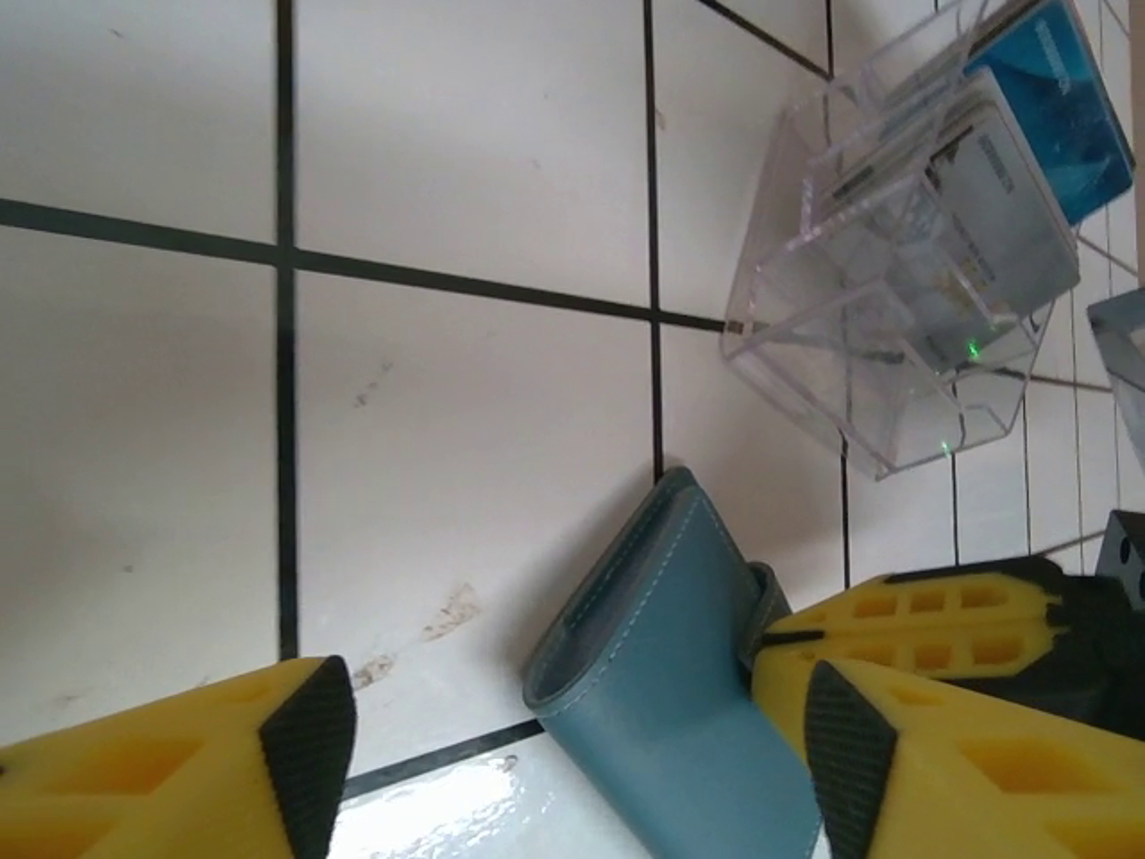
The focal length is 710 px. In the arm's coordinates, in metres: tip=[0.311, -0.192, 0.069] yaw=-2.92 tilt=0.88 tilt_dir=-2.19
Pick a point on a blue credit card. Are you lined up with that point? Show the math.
Blue credit card: pixel (1040, 58)
Spot straight below the gripper: (372, 627)
Offset right in the picture ≈ 0.163 m
Offset up in the picture ≈ 0.149 m
Picture right, in the arm's axes = (cos(yaw), sin(yaw)) = (cos(-2.92), sin(-2.92)) = (-0.976, -0.220)
Picture up, in the arm's axes = (-sin(yaw), cos(yaw)) = (0.220, -0.976)
Move = offset right · picture right + offset up · picture up = 0.163 · (-0.976, -0.220) + 0.149 · (0.220, -0.976) = (-0.126, -0.181) m
New position = tip + move = (0.311, -0.192) + (-0.126, -0.181) = (0.185, -0.373) m
Length of the move = √((-0.126)² + (-0.181)²) = 0.221 m
Lined up (within 0.02 m)? 0.221 ≥ 0.02, so no
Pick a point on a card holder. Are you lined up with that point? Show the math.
Card holder: pixel (634, 679)
Spot straight below the gripper: (372, 627)
Offset right in the picture ≈ 0.052 m
Offset up in the picture ≈ -0.015 m
Picture right, in the arm's axes = (cos(yaw), sin(yaw)) = (cos(-2.92), sin(-2.92)) = (-0.976, -0.220)
Picture up, in the arm's axes = (-sin(yaw), cos(yaw)) = (0.220, -0.976)
Move = offset right · picture right + offset up · picture up = 0.052 · (-0.976, -0.220) + (-0.015) · (0.220, -0.976) = (-0.054, 0.003) m
New position = tip + move = (0.311, -0.192) + (-0.054, 0.003) = (0.257, -0.189) m
Length of the move = √((-0.054)² + 0.003²) = 0.054 m
Lined up (within 0.02 m)? 0.054 ≥ 0.02, so no
